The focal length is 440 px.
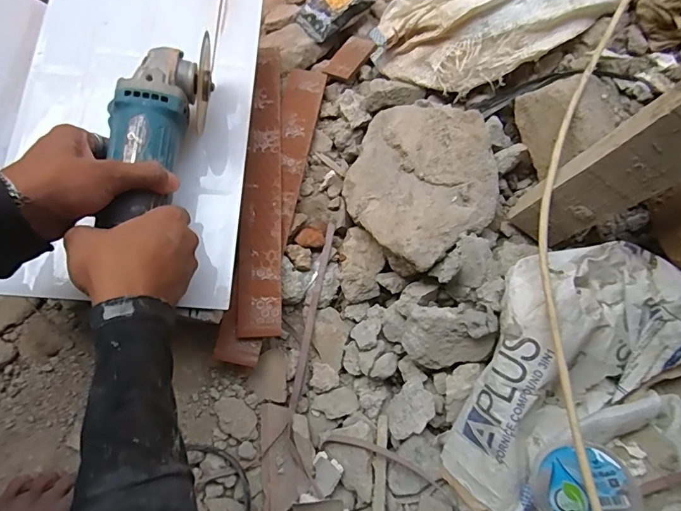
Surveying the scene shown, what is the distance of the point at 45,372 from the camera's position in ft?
1.629

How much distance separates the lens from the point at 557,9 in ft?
1.638

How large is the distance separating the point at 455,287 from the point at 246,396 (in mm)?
273

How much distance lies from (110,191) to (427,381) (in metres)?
0.377

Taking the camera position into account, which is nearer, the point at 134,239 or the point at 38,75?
the point at 134,239

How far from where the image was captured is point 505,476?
39.9 cm

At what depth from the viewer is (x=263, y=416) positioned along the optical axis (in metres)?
0.514

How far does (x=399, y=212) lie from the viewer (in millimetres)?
488

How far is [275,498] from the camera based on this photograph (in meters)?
0.487

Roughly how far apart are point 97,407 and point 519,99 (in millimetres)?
529

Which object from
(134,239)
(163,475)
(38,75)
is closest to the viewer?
(163,475)

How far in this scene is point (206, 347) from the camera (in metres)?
0.520

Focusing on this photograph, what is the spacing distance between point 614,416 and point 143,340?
1.327ft

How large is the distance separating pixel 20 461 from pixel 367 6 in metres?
0.732

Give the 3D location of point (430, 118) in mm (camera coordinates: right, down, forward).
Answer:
(102, -156, 514)

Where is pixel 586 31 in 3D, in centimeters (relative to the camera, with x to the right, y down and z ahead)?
(27.4, -25.0, 51.3)

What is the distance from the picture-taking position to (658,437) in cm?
40.5

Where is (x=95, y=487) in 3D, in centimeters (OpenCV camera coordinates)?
(-15.7, 14.8, 27.1)

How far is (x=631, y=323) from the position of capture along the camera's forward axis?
0.425 metres

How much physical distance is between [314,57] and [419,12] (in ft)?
0.547

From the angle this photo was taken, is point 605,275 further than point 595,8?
No

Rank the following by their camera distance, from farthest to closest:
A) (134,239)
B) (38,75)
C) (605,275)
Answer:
(38,75), (605,275), (134,239)

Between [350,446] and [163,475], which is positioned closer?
[163,475]
